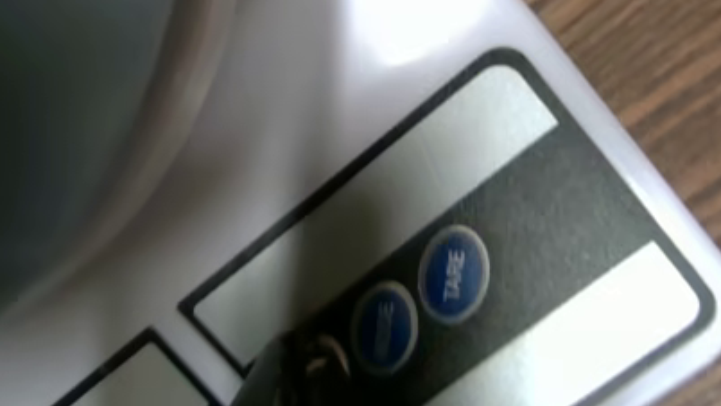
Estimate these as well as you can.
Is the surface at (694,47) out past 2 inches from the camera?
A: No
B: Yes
B
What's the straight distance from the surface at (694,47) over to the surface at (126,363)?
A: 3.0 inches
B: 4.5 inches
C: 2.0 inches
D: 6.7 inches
B
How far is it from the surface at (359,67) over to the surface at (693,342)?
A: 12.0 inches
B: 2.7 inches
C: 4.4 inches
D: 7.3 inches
B
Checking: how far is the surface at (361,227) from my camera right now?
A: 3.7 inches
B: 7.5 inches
A
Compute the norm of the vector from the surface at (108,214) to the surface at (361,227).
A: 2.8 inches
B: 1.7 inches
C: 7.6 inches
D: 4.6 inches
B
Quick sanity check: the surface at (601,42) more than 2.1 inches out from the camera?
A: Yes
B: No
A
